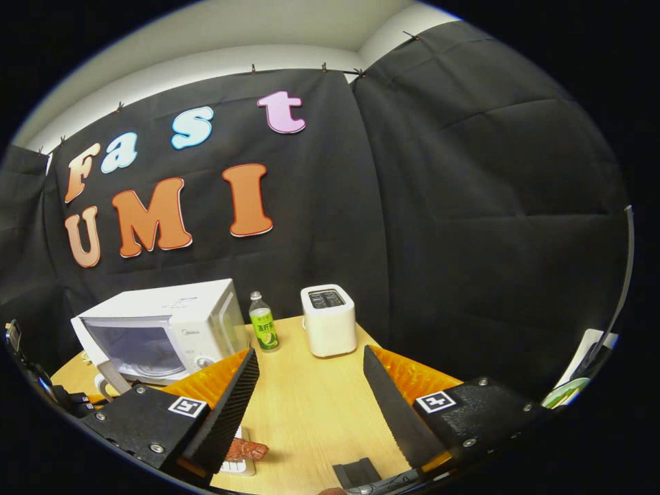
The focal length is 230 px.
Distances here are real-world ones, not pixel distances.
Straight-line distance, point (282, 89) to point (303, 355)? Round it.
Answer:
approx 1.26 m
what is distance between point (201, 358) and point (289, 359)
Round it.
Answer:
Straight line: 0.28 m.
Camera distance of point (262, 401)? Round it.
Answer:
Approximately 0.36 m.
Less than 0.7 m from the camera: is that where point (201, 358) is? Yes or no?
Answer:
yes
